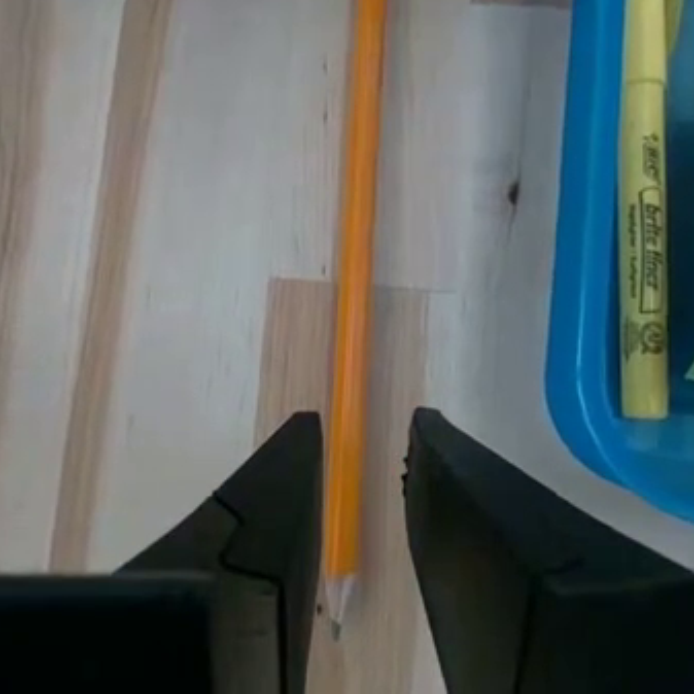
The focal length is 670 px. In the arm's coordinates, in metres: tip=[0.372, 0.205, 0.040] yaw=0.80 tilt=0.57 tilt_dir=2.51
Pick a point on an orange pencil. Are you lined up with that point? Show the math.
Orange pencil: at (340, 435)
Where the gripper would land: (365, 442)
Error right in the picture ≈ -0.006 m
Error up in the picture ≈ 0.001 m
Picture right, in the arm's axes = (cos(yaw), sin(yaw)) = (cos(0.80), sin(0.80)) = (0.697, 0.717)
Picture up, in the arm's axes = (-sin(yaw), cos(yaw)) = (-0.717, 0.697)
Move = error right * picture right + error up * picture up = -0.006 * (0.697, 0.717) + 0.001 * (-0.717, 0.697) = (-0.005, -0.004) m
New position = tip + move = (0.372, 0.205) + (-0.005, -0.004) = (0.367, 0.201) m
Distance to move = sqrt((-0.005)^2 + (-0.004)^2) = 0.006 m
Lined up (within 0.02 m)? 0.006 < 0.02, so yes
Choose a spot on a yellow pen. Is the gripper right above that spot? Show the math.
Yellow pen: at (643, 165)
Where the gripper would land: (365, 442)
Error right in the picture ≈ 0.062 m
Error up in the picture ≈ 0.059 m
Picture right, in the arm's axes = (cos(yaw), sin(yaw)) = (cos(0.80), sin(0.80)) = (0.697, 0.717)
Picture up, in the arm's axes = (-sin(yaw), cos(yaw)) = (-0.717, 0.697)
Move = error right * picture right + error up * picture up = 0.062 * (0.697, 0.717) + 0.059 * (-0.717, 0.697) = (0.001, 0.086) m
New position = tip + move = (0.372, 0.205) + (0.001, 0.086) = (0.373, 0.291) m
Distance to move = sqrt(0.001^2 + 0.086^2) = 0.086 m
Lined up (within 0.02 m)? 0.086 >= 0.02, so no
